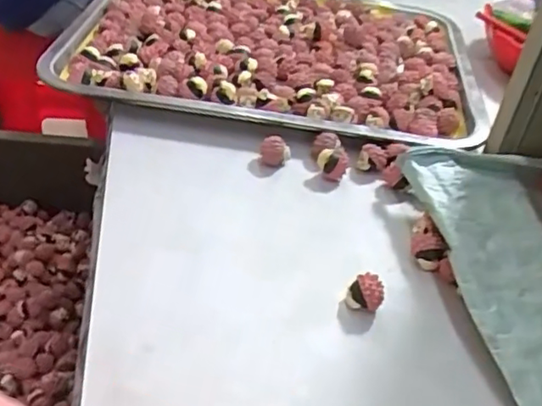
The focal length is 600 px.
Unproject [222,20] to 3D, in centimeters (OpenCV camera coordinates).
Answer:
(-4.6, -17.2, 56.4)

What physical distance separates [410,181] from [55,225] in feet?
1.70

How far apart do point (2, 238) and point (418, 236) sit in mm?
529

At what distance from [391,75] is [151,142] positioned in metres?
0.21

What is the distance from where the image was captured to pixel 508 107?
419mm

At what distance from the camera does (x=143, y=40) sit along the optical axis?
0.53 metres

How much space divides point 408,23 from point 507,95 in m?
0.20

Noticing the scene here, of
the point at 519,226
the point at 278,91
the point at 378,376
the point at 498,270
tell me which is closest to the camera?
the point at 378,376

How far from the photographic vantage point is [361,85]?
498 mm

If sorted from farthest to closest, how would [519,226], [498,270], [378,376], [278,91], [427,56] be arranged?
[427,56]
[278,91]
[519,226]
[498,270]
[378,376]

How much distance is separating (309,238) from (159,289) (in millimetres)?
97

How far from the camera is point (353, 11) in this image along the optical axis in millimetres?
608

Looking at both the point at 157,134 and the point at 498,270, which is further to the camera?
the point at 157,134

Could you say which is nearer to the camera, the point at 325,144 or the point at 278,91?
the point at 325,144

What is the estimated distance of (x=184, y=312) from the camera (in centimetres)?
33.3

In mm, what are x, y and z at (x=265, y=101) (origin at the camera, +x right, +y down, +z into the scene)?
(-4, -79, 467)

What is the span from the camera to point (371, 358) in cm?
31.1

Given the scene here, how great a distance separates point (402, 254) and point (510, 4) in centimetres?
36.0

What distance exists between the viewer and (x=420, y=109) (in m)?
0.48

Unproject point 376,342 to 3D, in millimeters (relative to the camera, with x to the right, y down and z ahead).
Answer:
(56, 74, 319)

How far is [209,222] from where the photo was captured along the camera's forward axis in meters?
0.40

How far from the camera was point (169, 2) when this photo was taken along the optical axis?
0.59m
